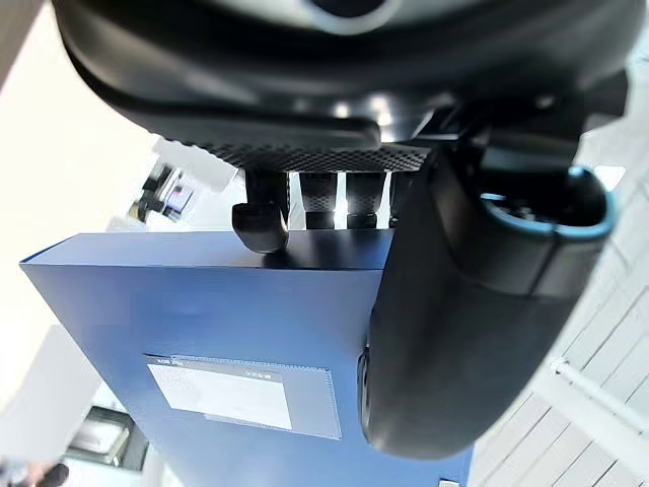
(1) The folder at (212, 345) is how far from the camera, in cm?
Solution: 15.5 cm.
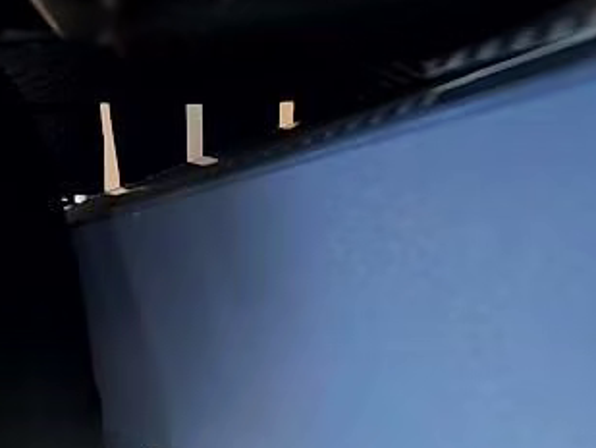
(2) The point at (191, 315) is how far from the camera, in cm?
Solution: 6.8 cm.
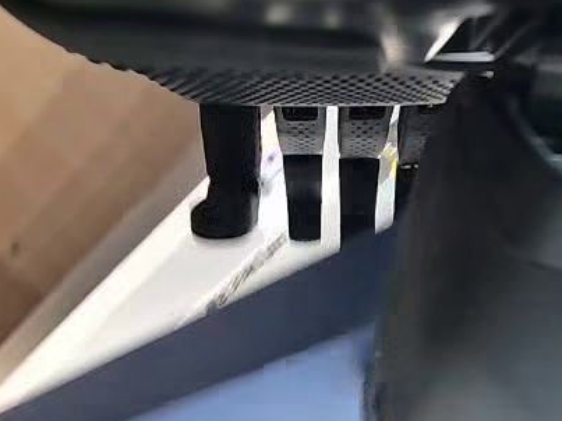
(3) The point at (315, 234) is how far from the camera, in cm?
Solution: 16.8 cm.
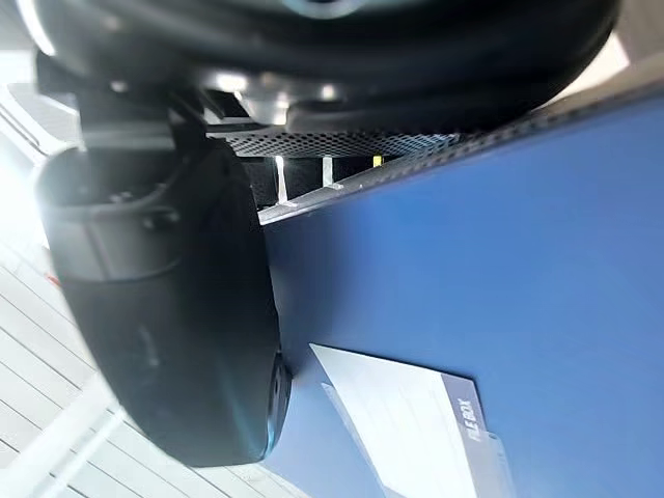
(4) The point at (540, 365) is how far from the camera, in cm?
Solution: 6.5 cm.
